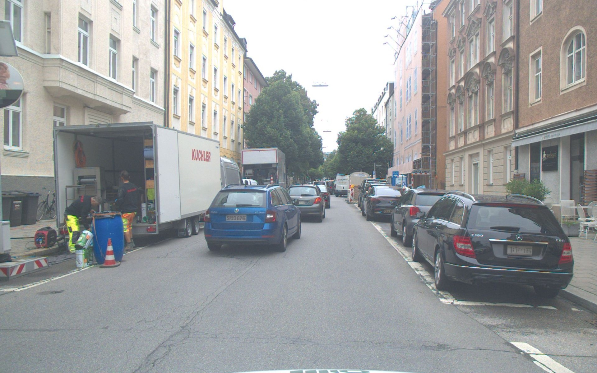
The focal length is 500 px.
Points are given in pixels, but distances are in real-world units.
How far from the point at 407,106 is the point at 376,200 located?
29.9 meters

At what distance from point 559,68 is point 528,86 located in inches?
121

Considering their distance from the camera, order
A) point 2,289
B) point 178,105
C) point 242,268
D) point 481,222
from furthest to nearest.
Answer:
point 178,105, point 242,268, point 2,289, point 481,222

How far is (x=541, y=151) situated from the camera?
20.7 meters

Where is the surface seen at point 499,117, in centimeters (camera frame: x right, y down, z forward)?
(1018, -325, 2612)

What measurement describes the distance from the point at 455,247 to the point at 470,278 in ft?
1.45

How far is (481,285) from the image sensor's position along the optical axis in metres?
6.82

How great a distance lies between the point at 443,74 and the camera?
41.6m

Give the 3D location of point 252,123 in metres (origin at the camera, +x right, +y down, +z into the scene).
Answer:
(-5.51, -6.08, 53.77)

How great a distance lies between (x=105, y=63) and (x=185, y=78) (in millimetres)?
14016

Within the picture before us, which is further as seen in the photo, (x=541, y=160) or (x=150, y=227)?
(x=541, y=160)

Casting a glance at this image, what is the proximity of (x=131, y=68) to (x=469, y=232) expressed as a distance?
2217 cm

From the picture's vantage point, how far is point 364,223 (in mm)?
19581

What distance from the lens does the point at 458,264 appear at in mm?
6962

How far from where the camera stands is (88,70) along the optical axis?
2079cm

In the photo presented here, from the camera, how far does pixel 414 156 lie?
4543 cm

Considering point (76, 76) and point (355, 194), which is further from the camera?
point (355, 194)

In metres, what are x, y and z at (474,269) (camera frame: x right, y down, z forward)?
(2.31, 1.10, 6.76)

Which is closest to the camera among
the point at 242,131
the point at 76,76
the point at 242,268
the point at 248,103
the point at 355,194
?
the point at 242,268

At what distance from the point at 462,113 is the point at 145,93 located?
67.8ft

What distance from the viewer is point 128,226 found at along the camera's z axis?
38.3 feet

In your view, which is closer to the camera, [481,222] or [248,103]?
[481,222]

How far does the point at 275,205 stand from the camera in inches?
412
